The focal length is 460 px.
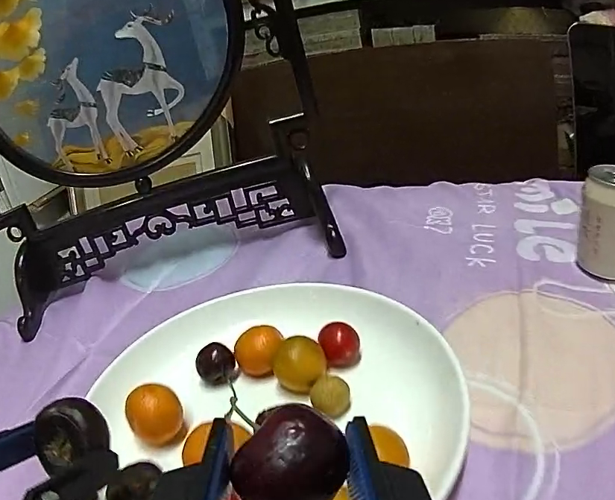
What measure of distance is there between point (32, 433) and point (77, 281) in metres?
0.379

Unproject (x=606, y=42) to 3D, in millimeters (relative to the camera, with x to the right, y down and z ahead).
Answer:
(619, -459, 741)

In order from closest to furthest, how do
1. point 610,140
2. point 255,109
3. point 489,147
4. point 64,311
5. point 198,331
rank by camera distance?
point 198,331, point 64,311, point 610,140, point 489,147, point 255,109

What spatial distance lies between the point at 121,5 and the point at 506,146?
2.946 ft

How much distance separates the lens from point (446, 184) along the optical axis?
22.26 inches

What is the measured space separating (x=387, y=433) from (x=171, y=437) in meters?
0.142

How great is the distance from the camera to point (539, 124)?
953 millimetres

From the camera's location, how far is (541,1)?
2.974 ft

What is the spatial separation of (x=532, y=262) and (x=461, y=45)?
0.757 m

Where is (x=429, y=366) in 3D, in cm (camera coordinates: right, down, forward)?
(7.8, 7.2, 27.7)

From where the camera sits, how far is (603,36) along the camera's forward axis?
2.419ft

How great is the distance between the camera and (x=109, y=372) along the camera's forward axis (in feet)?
1.020

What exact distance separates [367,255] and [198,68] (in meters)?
0.255

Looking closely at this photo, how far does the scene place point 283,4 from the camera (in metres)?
0.410

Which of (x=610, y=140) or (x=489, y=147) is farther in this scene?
(x=489, y=147)

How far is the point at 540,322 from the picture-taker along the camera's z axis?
31.6 centimetres

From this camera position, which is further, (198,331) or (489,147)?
(489,147)

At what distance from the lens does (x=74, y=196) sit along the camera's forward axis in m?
1.391

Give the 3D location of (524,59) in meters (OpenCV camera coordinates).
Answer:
(0.491, -0.451, 0.903)

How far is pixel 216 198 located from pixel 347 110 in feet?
2.316

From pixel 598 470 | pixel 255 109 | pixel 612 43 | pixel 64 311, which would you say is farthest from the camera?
pixel 255 109

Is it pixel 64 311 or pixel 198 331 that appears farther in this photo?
pixel 64 311

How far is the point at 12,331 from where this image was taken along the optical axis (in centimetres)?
48.3
